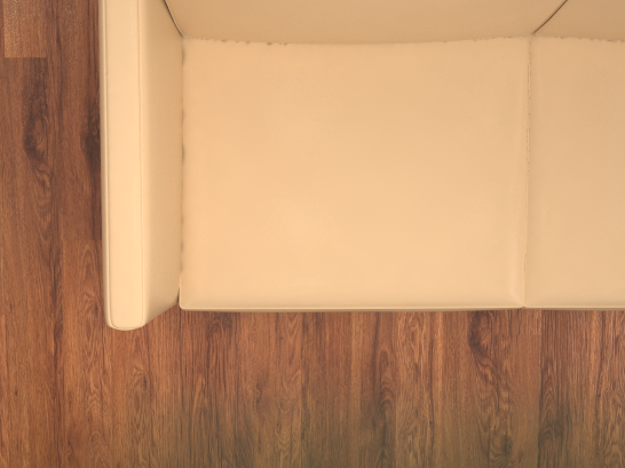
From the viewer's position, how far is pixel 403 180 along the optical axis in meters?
2.23

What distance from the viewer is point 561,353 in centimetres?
271

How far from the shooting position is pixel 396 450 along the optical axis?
2670 mm

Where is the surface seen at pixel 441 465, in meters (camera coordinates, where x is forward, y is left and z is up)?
(2.68, -0.34, -0.61)

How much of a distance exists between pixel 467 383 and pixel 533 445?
0.24m

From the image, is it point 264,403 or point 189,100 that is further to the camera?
point 264,403

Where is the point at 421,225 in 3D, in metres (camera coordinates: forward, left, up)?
(2.23, -0.23, 0.02)

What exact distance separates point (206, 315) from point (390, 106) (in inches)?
29.7

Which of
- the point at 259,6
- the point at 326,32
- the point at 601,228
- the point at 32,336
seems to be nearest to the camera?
the point at 259,6

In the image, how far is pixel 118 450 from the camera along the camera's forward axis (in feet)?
8.52

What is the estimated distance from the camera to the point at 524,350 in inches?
106

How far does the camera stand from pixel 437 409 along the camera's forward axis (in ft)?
8.79

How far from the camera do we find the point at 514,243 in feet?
7.45

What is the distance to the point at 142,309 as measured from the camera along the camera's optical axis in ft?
5.95

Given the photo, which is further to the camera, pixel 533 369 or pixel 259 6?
pixel 533 369

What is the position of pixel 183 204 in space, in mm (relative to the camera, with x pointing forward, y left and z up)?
(2208, 281, 65)

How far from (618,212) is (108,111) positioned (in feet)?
3.74

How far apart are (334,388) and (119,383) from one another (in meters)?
0.57

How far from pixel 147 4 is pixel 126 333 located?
103cm

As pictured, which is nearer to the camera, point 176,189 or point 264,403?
point 176,189

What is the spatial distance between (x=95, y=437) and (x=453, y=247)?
1.07m

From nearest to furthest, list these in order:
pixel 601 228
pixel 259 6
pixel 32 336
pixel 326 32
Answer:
pixel 259 6
pixel 326 32
pixel 601 228
pixel 32 336

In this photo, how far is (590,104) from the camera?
2282mm
